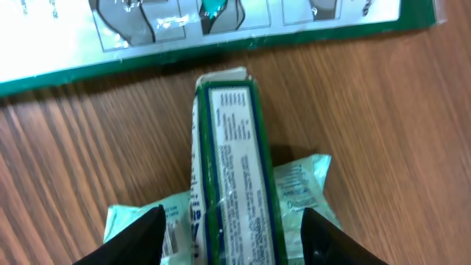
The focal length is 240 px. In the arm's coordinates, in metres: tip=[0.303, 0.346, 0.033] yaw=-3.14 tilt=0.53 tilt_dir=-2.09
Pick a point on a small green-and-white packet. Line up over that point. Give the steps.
Small green-and-white packet: pixel (232, 169)
Where the gripper would land: (232, 219)
Offset right in the picture ≈ -0.001 m
Offset up in the picture ≈ 0.020 m
Picture right, in the arm's axes = (cos(yaw), sin(yaw)) = (cos(-3.14), sin(-3.14)) = (-1.000, -0.002)
Picture up, in the arm's axes = (-sin(yaw), cos(yaw)) = (0.002, -1.000)
Move = offset right * picture right + offset up * picture up = -0.001 * (-1.000, -0.002) + 0.020 * (0.002, -1.000) = (0.001, -0.020) m
Target = tip + move = (0.303, 0.346) + (0.001, -0.020) = (0.304, 0.326) m
Distance to move = sqrt(0.001^2 + (-0.020)^2) = 0.02002 m
Lined up already (within 0.02 m)? 0.02002 >= 0.02, so no
